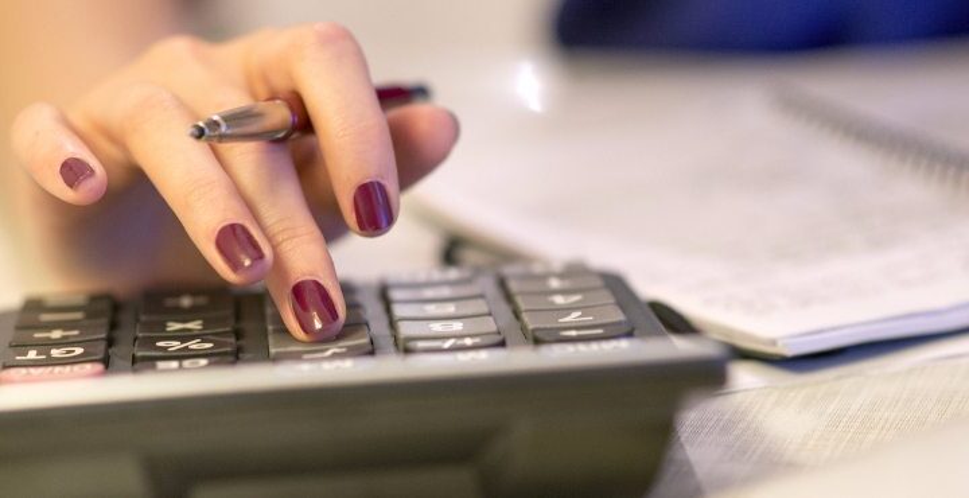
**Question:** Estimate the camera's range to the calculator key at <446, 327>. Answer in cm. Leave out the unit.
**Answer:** 31.4

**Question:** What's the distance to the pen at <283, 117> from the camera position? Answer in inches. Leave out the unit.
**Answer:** 13.4

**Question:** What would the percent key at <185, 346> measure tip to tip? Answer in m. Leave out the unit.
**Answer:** 0.017

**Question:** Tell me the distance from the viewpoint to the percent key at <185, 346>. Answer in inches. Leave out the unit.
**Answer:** 12.2

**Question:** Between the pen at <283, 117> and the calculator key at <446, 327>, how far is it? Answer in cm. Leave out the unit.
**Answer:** 5.8

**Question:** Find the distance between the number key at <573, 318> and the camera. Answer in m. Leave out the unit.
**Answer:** 0.314

